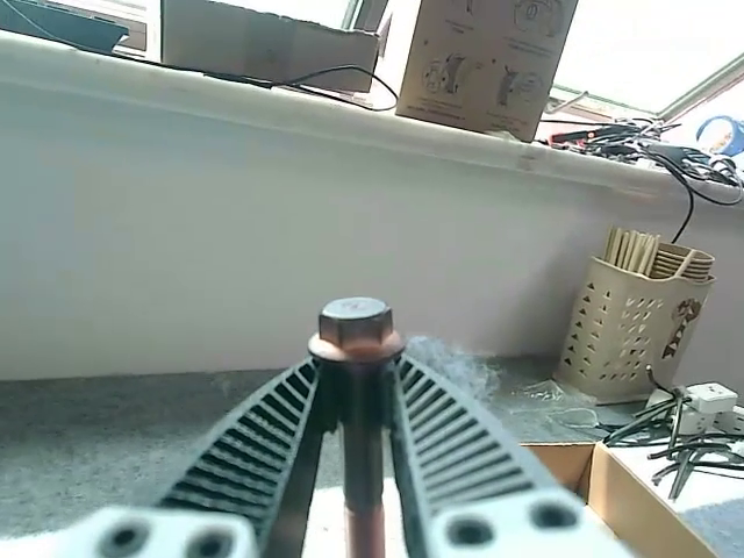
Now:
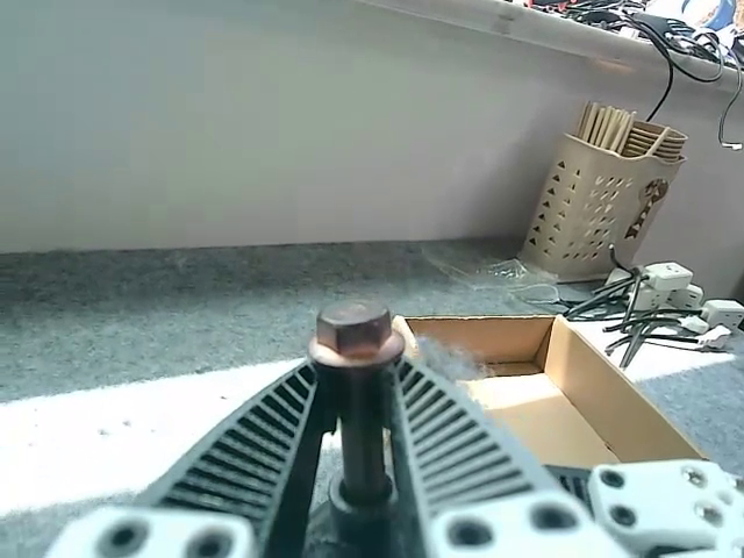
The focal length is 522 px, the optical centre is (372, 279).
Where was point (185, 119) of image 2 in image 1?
[235, 251]
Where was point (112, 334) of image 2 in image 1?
[153, 456]
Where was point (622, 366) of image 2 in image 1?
[671, 497]
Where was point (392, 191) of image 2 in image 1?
[424, 312]
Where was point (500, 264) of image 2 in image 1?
[536, 385]
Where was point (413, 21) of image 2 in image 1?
[441, 163]
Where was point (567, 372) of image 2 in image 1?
[609, 502]
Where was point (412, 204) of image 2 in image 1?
[444, 324]
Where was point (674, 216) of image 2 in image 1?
[713, 334]
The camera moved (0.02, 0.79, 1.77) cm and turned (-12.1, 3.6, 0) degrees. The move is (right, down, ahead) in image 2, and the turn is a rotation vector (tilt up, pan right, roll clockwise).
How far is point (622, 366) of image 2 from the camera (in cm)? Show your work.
Match in image 1: (671, 497)
Lens distortion: small
Corrected for the turn = (671, 497) rotated by (12.1, -3.6, 0) degrees = (613, 372)
Shift in x = 613 − 622 = -9 px, too small to triangulate
Depth by eye ≈ 48.2 cm
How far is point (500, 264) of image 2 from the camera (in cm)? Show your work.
Match in image 1: (536, 385)
Lens distortion: small
Corrected for the turn = (536, 385) rotated by (12.1, -3.6, 0) degrees = (498, 272)
Shift in y = 272 − 264 = 8 px, too small to triangulate
Depth by eye ≈ 61.4 cm
